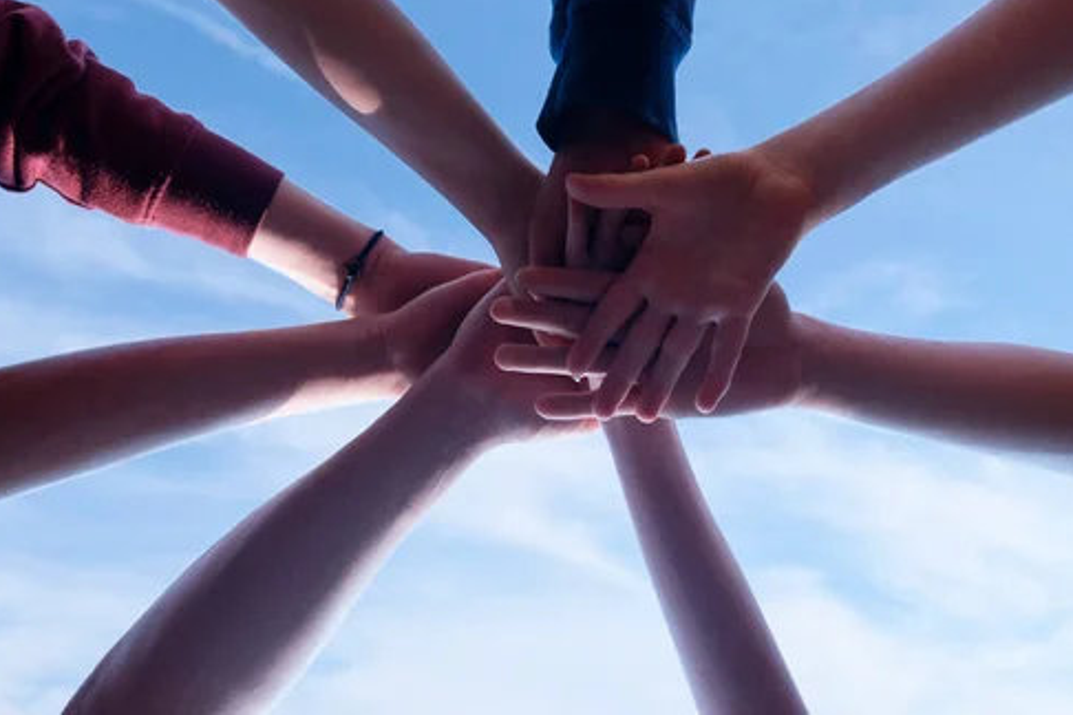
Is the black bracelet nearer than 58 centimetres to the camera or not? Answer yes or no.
No
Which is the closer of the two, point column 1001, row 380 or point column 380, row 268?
Point column 1001, row 380
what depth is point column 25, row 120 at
Approx. 93.9 centimetres
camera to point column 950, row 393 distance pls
Approx. 82.2 centimetres
